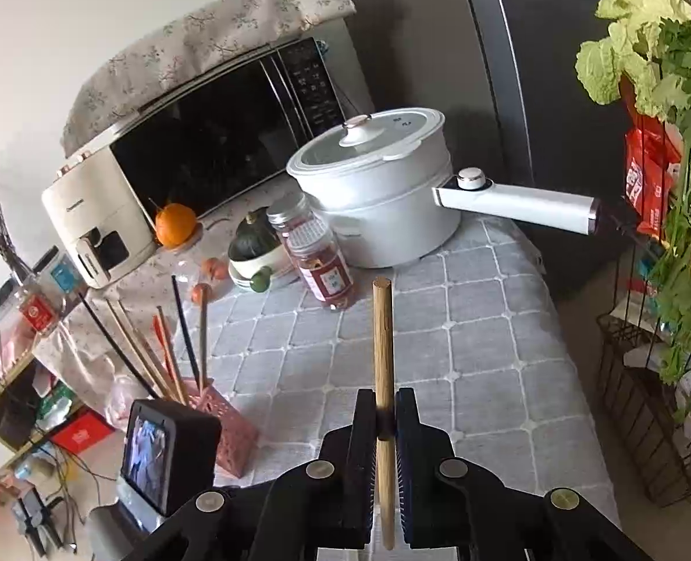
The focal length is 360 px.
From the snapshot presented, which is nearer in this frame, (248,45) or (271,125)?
(248,45)

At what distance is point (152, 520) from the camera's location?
0.139 m

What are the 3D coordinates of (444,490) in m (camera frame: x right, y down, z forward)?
(0.020, 0.045, 0.066)

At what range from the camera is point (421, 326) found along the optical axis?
0.413m

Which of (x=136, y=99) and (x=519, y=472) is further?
(x=136, y=99)

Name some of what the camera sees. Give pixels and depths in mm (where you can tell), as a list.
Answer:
- round wooden stick (384, 341)
- white long-handled pot (385, 190): 426 mm

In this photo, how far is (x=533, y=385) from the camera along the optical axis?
29.7 cm

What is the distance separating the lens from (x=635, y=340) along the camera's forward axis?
33.9 cm

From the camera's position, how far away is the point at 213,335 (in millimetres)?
558

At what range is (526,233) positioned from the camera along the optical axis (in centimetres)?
58.9

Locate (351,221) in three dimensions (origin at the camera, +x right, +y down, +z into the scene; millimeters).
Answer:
(7, -76, 463)

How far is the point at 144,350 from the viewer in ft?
1.114

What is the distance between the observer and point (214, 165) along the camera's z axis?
0.648 metres

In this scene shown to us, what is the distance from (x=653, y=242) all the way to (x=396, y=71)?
677 millimetres

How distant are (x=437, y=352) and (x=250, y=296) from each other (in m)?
0.352

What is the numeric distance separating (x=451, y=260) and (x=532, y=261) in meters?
0.114

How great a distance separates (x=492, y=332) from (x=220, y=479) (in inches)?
13.77

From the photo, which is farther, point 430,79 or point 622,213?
point 430,79
